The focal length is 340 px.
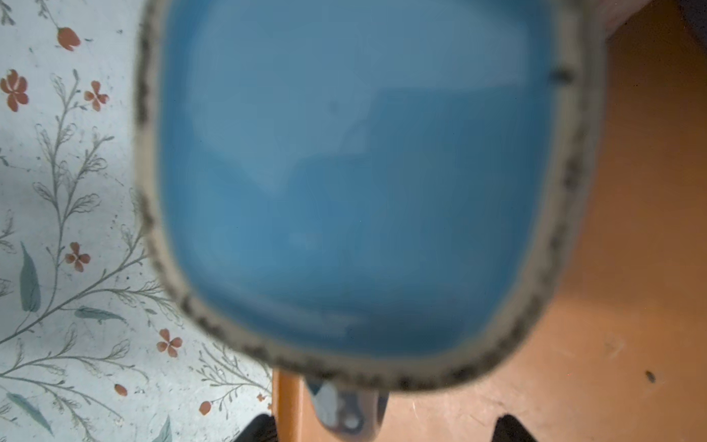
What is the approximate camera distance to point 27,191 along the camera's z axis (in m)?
0.191

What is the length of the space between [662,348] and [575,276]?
0.042 metres

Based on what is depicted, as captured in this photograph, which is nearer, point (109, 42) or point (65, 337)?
point (109, 42)

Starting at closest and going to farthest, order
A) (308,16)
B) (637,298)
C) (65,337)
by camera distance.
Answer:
(308,16) → (637,298) → (65,337)

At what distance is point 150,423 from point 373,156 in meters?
0.216

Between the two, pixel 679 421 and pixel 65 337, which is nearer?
pixel 679 421

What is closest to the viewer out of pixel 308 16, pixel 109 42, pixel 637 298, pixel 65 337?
pixel 308 16

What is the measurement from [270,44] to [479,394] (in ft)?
0.483

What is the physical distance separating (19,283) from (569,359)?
0.902ft

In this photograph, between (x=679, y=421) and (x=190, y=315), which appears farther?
(x=679, y=421)

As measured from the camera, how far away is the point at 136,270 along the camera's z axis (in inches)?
7.10

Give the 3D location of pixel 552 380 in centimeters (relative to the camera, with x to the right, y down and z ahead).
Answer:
(8.2, 6.1, 13.0)

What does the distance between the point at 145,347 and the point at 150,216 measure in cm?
17.4

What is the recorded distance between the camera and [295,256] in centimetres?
4.1

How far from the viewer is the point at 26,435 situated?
0.213m

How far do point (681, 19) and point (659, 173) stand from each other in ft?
0.157

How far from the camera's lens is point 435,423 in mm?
145

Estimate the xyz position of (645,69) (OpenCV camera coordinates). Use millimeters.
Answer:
(102, -49, 112)

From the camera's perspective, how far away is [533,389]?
0.133m

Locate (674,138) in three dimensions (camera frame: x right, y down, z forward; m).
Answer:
(0.113, -0.027, 0.111)

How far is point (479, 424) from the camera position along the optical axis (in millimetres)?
140

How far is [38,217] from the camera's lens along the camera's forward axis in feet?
0.627

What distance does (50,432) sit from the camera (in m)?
0.208
